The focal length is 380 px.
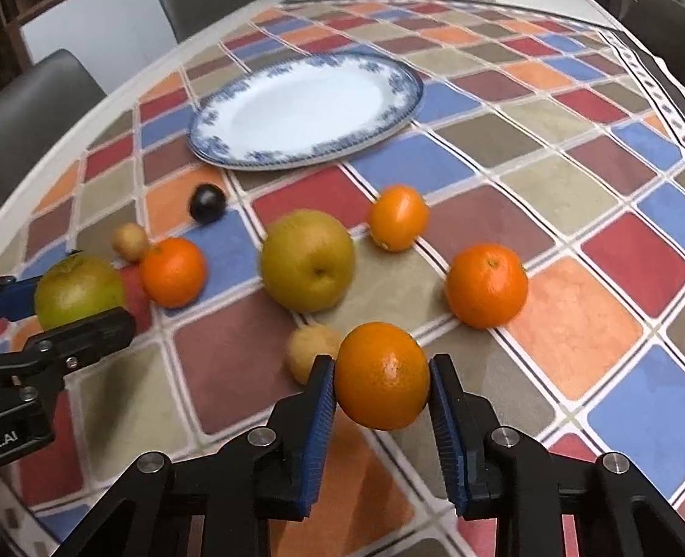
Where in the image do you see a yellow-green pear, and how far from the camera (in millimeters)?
(308,258), 163 millimeters

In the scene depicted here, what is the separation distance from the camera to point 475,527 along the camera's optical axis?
0.12 meters

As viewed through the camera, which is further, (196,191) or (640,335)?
(196,191)

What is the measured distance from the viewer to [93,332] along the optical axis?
12.8 cm

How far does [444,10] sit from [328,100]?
1.279ft

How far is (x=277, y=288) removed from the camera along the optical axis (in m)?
0.17

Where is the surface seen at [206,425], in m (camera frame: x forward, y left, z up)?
(0.164, 0.066, -0.070)

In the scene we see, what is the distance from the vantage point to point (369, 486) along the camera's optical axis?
13.9 cm

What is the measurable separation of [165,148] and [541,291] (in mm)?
342

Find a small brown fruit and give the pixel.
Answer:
(308, 351)

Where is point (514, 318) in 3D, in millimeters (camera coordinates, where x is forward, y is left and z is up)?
(175, -86, -21)

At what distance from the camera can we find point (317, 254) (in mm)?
164

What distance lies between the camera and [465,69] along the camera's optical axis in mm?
347

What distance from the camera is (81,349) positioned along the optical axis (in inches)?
4.70

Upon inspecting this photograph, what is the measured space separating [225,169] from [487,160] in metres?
0.20

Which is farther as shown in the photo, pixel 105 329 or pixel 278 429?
pixel 105 329

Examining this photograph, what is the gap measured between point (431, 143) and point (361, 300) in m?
0.15

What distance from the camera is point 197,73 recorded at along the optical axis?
1.448 feet

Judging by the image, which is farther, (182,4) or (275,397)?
(182,4)
